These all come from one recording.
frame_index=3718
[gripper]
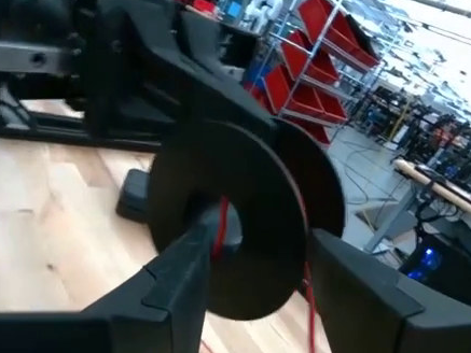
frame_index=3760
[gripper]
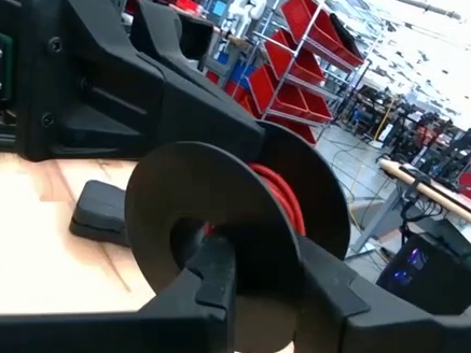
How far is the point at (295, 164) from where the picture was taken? Approximately 11.4cm.
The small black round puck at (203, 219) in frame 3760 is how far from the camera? Approximately 10.0cm.
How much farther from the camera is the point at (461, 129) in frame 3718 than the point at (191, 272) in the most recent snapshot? 399.5cm.
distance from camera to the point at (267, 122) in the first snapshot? Approximately 12.9cm.
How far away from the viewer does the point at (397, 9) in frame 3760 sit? Approximately 428.2cm.
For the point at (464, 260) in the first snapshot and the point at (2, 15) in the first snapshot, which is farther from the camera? The point at (464, 260) in the first snapshot.
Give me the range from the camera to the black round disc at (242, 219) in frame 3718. Approximately 10.7cm.
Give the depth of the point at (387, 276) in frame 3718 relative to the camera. Approximately 7.4cm.
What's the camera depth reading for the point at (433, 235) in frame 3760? Approximately 222.9cm.
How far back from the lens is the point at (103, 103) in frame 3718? Approximately 14.4cm.
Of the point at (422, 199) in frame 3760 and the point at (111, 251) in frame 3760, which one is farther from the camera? The point at (422, 199) in frame 3760.
